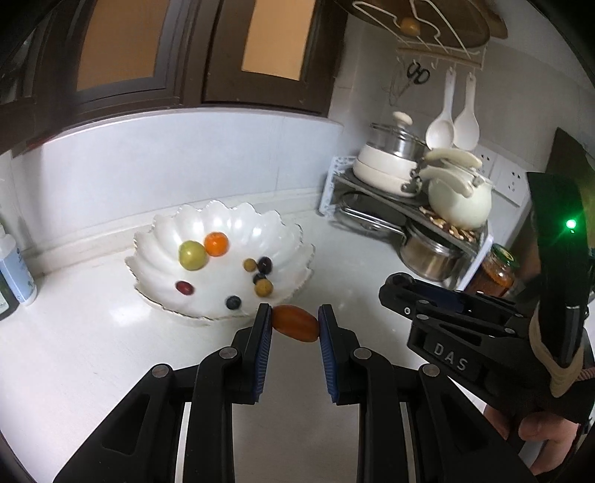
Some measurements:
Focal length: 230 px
the surface at column 276, row 204 depth from viewpoint	56 centimetres.
relative depth the surface at column 209, row 162 wrt the surface at column 146, row 337	16 centimetres.
Euclidean the surface at column 337, row 278–the surface at column 331, row 133	38 centimetres.
camera range to the surface at column 466, row 143	35 centimetres.
camera-to-surface at column 331, row 133 distance	53 centimetres.
the surface at column 180, row 103 z distance from camera	35 centimetres.
range to the surface at column 337, row 278	41 centimetres.
